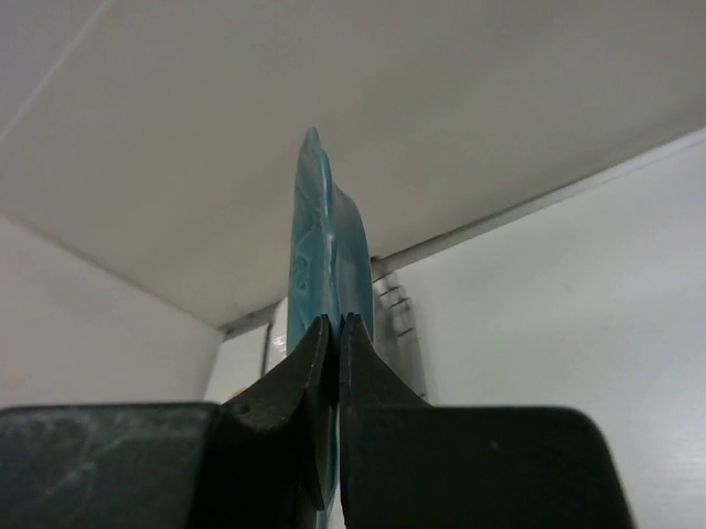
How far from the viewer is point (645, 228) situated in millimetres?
508

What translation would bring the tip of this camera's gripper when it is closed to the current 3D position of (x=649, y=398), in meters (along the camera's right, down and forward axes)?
(0.289, 0.107, 0.266)

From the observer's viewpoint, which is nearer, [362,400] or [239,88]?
[362,400]

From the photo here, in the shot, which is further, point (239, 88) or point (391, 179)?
point (391, 179)

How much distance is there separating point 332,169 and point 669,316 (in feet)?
1.582

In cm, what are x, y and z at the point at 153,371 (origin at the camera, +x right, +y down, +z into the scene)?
(-43.6, 22.6, 93.8)

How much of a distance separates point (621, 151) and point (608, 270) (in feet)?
0.648

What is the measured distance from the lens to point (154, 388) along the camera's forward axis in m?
0.927

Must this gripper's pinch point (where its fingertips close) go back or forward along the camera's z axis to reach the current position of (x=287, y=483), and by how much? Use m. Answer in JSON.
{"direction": "back", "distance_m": 0.091}

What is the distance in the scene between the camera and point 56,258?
0.863 meters

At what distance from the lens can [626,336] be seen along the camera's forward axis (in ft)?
1.506

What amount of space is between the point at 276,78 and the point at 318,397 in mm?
582

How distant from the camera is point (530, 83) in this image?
546mm

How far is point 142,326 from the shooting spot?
3.122 feet

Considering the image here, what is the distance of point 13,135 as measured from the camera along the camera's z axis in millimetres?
712

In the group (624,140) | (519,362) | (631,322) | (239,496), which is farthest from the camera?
(624,140)

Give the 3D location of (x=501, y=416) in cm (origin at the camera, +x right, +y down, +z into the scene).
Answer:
(1.1, 1.1, 3.3)

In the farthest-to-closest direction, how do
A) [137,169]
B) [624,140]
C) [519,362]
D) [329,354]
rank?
[137,169], [624,140], [519,362], [329,354]

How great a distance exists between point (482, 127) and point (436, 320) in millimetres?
281

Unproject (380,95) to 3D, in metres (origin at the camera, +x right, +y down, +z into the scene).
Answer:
(0.033, -0.232, 0.584)

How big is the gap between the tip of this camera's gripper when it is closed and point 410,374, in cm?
49.3

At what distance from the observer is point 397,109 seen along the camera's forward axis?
0.597 m

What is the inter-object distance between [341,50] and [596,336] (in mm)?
455

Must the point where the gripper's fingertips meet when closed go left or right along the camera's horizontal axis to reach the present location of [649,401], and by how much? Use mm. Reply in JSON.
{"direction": "right", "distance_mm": 288}

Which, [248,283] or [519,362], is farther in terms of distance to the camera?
[248,283]

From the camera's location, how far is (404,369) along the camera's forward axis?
24.70 inches

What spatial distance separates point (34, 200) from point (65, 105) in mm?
284
